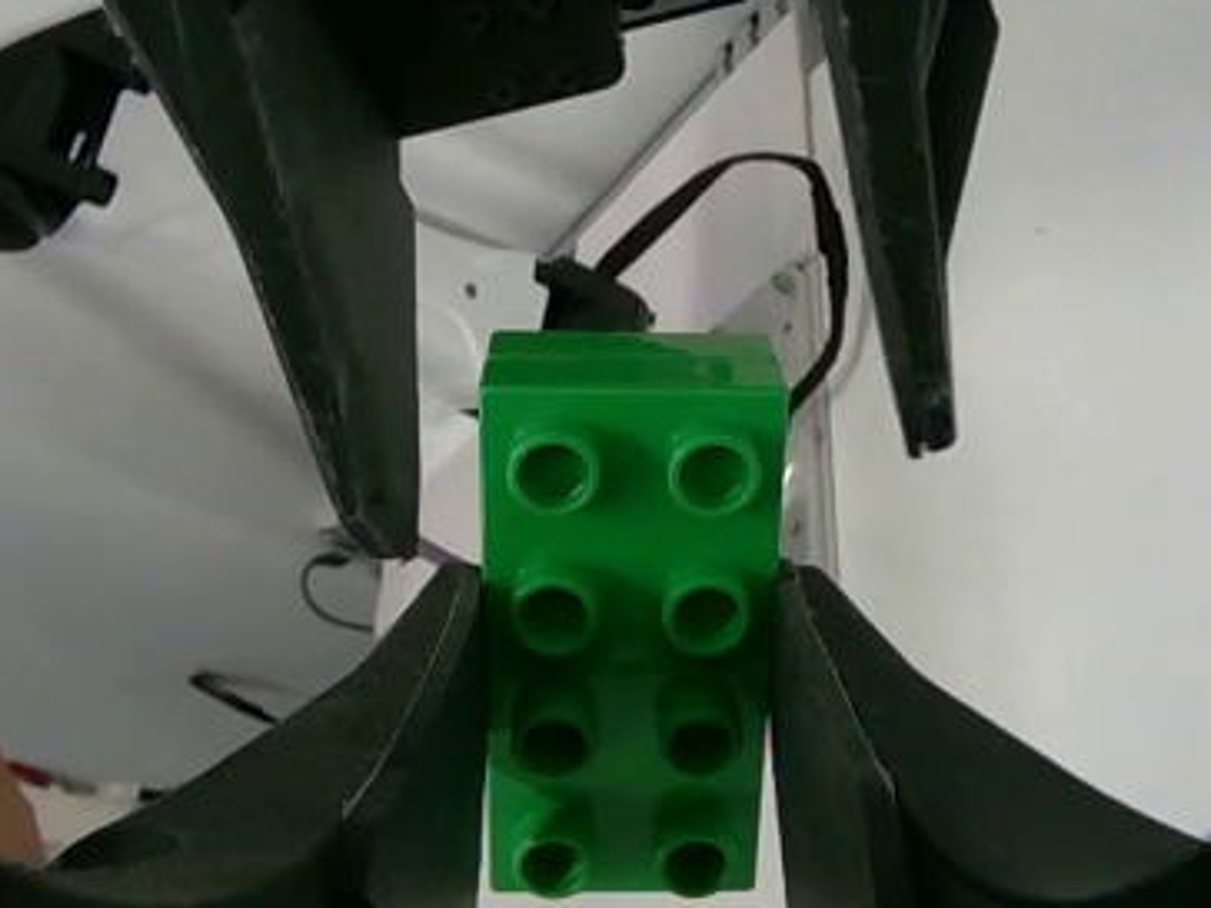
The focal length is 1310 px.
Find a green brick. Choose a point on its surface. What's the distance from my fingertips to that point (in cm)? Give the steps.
Where the fingertips would meet: pixel (635, 589), depth ~ 14.9 cm
Green brick: pixel (630, 447), depth ~ 13.2 cm
Ahead = object depth - fingertip depth = 13.2 - 14.9 = -1.7 cm
Right of the fingertips ~ 0.0 cm
Down from the fingertips ~ -1.7 cm
Total distance = sqrt(ahead**2 + right**2 + down**2) = sqrt((-1.7)**2 + 0.0**2 + (-1.7)**2) = 2.4 cm
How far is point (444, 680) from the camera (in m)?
0.107
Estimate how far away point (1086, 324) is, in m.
0.517
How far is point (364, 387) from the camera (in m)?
0.155
